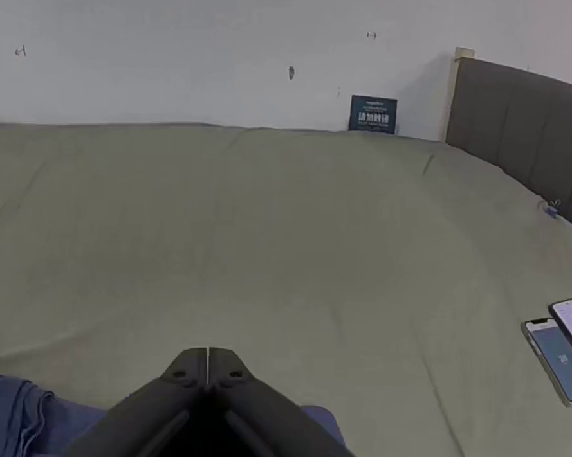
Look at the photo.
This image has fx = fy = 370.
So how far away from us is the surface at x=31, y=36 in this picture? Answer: Estimated at 37.0 in.
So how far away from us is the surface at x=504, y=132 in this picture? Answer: Estimated at 35.9 in.
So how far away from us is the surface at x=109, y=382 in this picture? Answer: Estimated at 12.2 in.
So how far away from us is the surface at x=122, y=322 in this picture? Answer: Estimated at 14.9 in.
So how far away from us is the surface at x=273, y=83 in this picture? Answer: Estimated at 46.2 in.
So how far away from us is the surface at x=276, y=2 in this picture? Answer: Estimated at 41.0 in.
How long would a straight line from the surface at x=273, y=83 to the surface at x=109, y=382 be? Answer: Best guess: 42.7 in.
